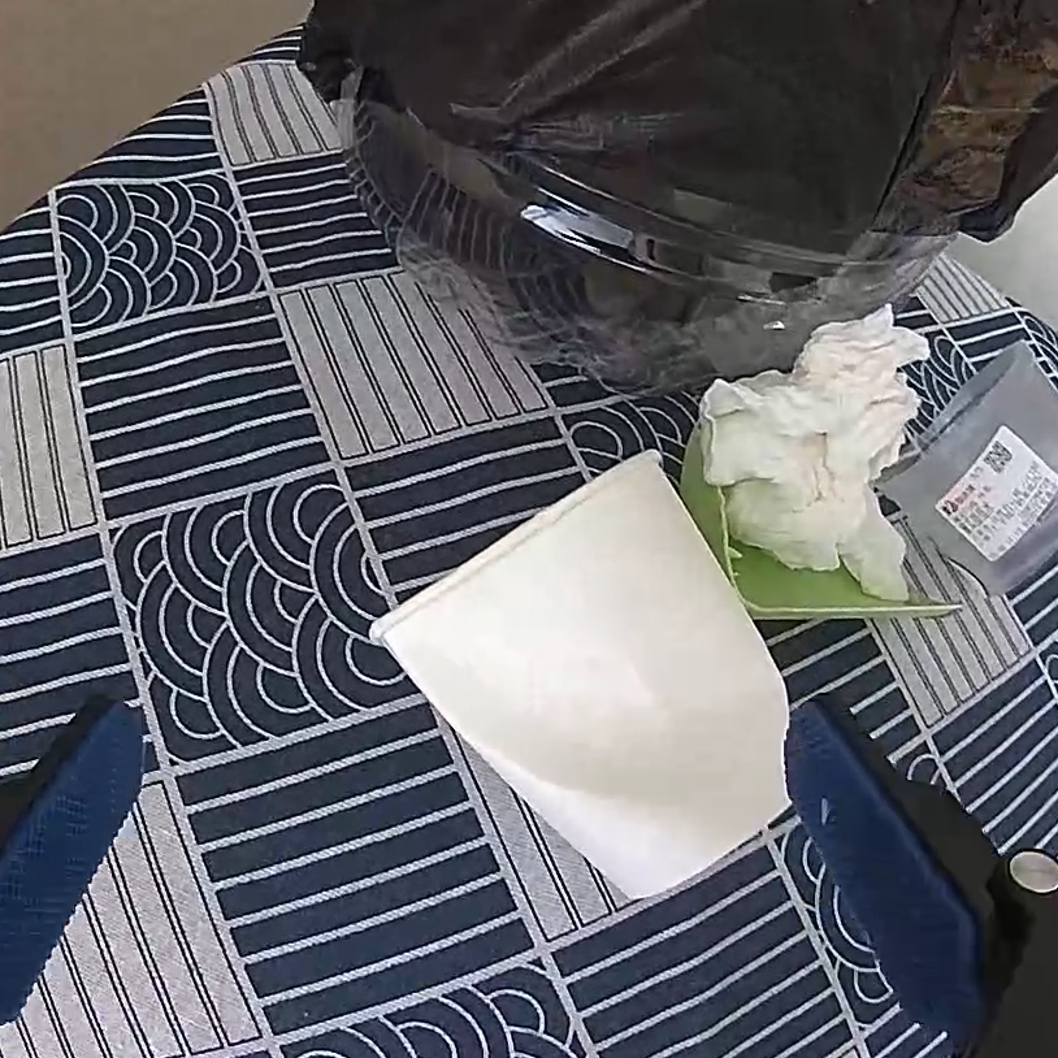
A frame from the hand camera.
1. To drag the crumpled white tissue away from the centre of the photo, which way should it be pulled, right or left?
right
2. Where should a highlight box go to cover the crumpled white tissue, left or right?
right
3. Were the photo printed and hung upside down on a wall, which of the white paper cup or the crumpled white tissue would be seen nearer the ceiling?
the white paper cup
